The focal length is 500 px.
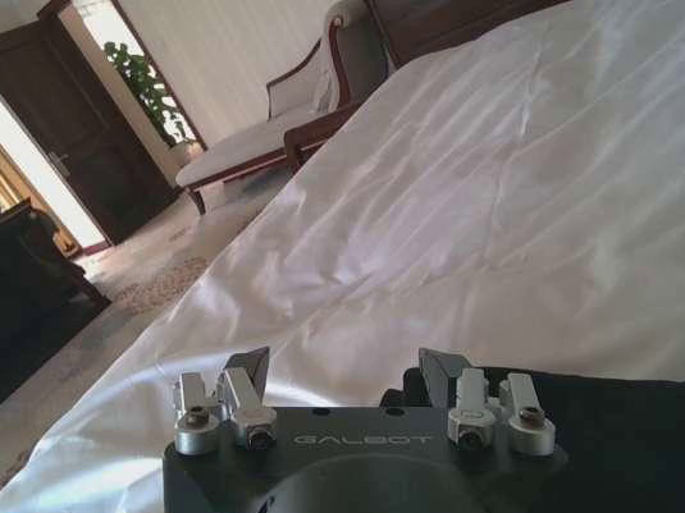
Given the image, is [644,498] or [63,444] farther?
[63,444]

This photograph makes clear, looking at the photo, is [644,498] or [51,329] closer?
[644,498]

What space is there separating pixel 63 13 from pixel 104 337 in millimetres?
3309

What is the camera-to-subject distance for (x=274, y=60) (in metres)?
3.822

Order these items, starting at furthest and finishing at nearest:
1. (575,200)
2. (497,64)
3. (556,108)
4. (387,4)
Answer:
(387,4) → (497,64) → (556,108) → (575,200)

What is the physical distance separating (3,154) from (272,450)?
16.632 ft

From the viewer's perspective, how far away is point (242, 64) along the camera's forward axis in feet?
12.935

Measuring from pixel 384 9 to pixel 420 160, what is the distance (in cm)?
244.4

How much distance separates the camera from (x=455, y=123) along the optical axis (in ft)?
2.836

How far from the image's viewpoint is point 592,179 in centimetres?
51.4

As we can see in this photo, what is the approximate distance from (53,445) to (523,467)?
0.505 m

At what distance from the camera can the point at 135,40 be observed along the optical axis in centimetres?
415.9

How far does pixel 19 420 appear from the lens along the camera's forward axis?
7.717 ft

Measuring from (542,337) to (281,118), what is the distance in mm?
3581

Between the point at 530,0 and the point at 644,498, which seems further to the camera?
the point at 530,0

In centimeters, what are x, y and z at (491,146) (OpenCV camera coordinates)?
(20.3, -15.2, 69.5)

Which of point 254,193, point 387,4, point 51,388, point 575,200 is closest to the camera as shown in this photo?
point 575,200

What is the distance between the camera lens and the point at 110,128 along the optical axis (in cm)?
467.6

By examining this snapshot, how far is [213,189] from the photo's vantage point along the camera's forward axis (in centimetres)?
456.3

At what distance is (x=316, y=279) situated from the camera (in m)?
0.628

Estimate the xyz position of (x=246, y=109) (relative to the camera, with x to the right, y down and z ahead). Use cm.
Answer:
(-80.6, -123.7, 416.5)

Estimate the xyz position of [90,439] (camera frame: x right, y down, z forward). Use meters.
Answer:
(-0.240, 0.175, 0.468)

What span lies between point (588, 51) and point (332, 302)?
2.146 feet
